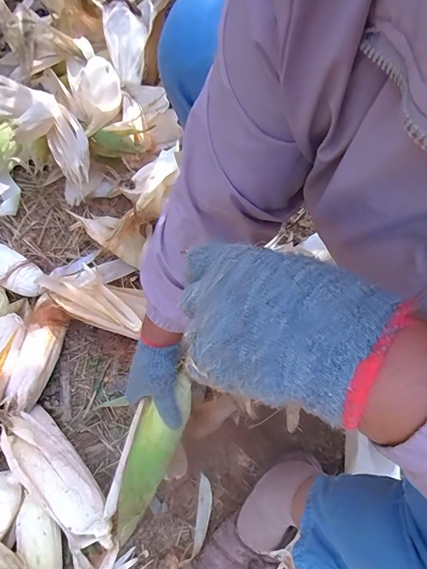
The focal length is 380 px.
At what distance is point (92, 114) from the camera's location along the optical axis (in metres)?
0.804

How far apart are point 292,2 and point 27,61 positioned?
87.2 centimetres

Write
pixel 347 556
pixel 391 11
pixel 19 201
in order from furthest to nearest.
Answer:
1. pixel 19 201
2. pixel 347 556
3. pixel 391 11

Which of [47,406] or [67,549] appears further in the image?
[47,406]

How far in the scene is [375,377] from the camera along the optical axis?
173 millimetres

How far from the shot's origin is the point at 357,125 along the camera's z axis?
20.1cm

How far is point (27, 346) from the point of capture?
63.6 centimetres

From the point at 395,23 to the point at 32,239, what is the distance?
78.0 centimetres

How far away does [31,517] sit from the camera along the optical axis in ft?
1.758

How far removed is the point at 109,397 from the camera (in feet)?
2.207

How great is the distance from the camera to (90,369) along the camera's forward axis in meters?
0.690

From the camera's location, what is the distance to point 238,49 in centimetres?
22.6

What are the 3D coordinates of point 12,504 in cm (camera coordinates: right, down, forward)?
(-30.8, 33.7, 54.7)

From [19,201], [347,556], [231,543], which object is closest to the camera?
[347,556]

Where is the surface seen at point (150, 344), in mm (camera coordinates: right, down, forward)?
(-84, 81, 504)

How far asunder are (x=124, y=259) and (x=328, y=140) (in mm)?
601

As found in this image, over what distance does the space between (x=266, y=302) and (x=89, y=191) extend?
0.723m

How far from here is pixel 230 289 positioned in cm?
22.4

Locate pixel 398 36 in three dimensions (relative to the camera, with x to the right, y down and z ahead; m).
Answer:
(0.069, -0.093, 0.157)

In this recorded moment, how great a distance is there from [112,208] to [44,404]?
0.431m

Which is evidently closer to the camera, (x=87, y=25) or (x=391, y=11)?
(x=391, y=11)

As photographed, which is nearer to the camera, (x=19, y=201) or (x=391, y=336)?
(x=391, y=336)

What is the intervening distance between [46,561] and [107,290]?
0.429m
